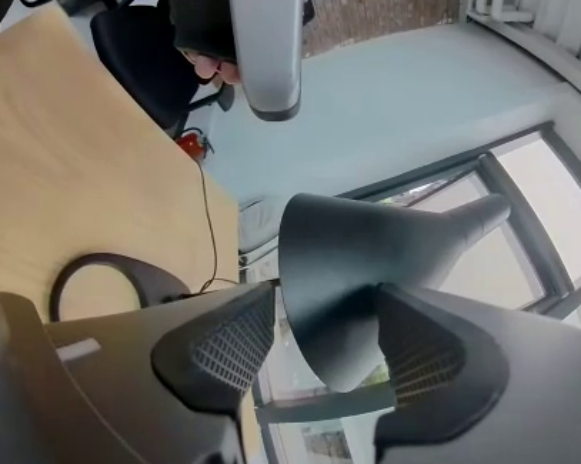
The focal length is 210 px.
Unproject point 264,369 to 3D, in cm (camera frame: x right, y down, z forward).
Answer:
(-14.1, 69.6, 106.2)

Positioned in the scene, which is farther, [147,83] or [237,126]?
[237,126]

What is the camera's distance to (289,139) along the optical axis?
41.69 inches

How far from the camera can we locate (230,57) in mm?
96

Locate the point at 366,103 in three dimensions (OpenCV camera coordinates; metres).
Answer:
(0.403, -0.687, 0.977)

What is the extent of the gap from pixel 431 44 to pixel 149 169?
184.1 centimetres

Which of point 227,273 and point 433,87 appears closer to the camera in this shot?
point 227,273

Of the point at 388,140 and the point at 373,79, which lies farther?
the point at 373,79

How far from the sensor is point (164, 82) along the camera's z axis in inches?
28.27

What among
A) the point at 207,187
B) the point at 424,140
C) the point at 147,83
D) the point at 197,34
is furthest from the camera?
the point at 424,140

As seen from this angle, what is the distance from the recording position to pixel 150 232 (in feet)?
1.053

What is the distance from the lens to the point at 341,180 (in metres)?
1.010

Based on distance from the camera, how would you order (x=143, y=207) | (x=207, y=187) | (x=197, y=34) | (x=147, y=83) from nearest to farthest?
(x=197, y=34) < (x=143, y=207) < (x=207, y=187) < (x=147, y=83)

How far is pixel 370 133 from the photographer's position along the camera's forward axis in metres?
0.908

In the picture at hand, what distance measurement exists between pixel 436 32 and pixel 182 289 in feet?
7.159

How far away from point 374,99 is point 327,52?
0.760 meters

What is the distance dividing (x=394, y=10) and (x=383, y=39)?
24.9 cm

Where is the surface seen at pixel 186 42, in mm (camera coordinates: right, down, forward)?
(-72, -114, 99)

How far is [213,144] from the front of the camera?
4.117 ft

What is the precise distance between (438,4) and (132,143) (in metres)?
2.186

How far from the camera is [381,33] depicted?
1.127 metres

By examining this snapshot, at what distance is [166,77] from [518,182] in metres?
1.899

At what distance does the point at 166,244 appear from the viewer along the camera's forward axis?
347mm
